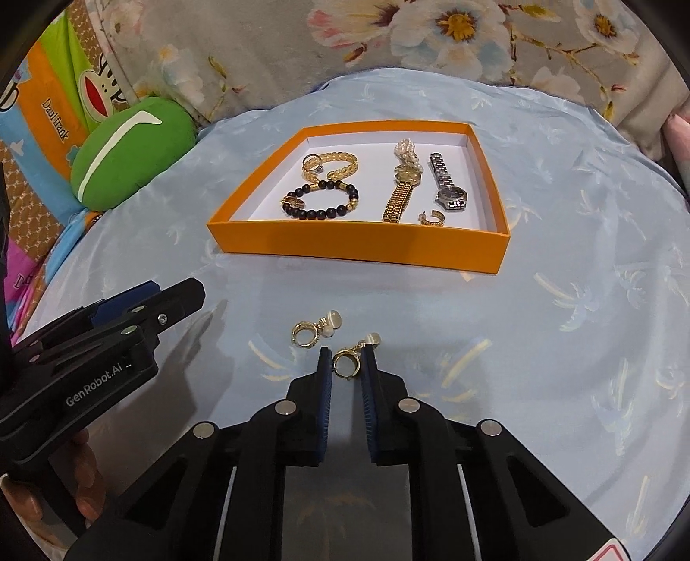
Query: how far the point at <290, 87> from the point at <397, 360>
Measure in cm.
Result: 56
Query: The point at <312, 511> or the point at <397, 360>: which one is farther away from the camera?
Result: point at <397, 360>
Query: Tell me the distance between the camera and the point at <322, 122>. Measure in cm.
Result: 35
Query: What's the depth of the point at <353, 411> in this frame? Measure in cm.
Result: 11
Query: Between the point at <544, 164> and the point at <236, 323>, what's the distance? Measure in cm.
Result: 35
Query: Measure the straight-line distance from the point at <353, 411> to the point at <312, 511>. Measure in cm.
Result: 5
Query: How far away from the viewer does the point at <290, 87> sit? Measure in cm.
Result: 43
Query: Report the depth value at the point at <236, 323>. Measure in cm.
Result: 16
